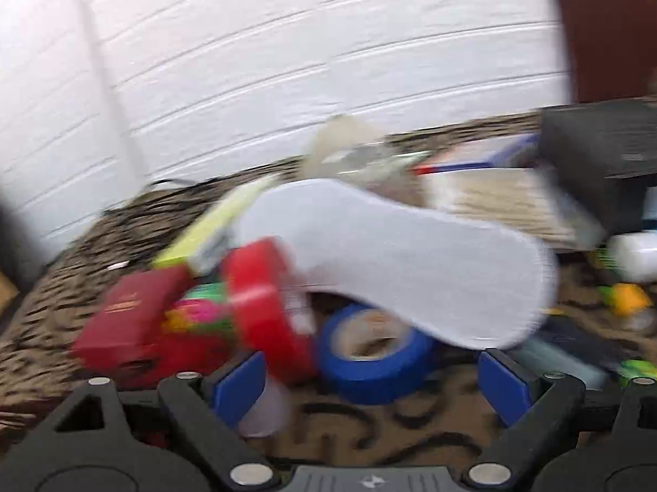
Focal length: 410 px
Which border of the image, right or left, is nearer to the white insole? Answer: Right
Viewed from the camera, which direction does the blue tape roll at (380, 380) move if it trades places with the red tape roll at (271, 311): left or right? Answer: Left
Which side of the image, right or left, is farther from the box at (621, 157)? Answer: Left
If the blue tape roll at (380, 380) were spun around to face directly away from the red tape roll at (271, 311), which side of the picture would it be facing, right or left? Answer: Right
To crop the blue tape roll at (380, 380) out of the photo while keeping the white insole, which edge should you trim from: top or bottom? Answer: Bottom
